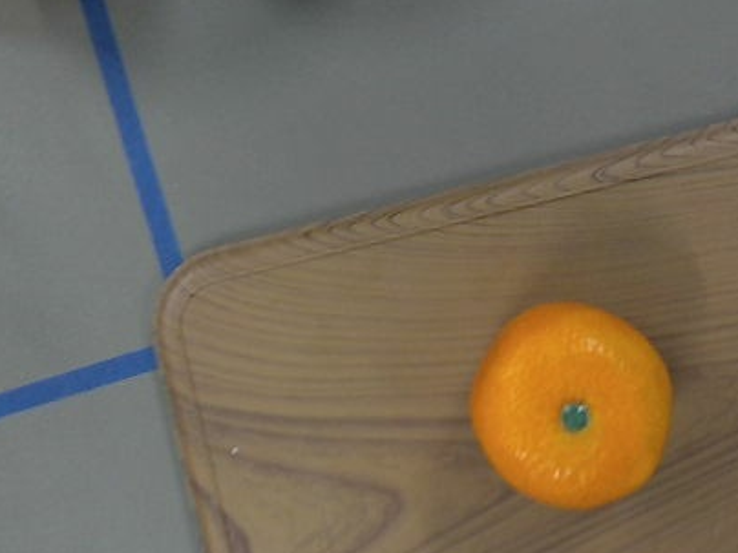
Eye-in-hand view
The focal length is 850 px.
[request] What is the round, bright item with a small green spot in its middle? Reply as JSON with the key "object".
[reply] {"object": "orange citrus fruit"}
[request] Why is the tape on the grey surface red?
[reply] The tape isn't red; it is blue.
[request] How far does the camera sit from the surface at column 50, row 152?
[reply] Somewhere near 370 mm.
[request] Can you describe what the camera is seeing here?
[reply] An orange citrus fruit with a green stem spot sits on a brown wood-grain tray or board with a rounded corner. The tray rests on a plain grey surface. Two strips of blue tape run across the grey surface and meet the tray near its corner.
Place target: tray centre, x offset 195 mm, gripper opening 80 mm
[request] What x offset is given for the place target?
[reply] 195 mm
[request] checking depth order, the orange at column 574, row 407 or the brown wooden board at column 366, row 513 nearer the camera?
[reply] the orange
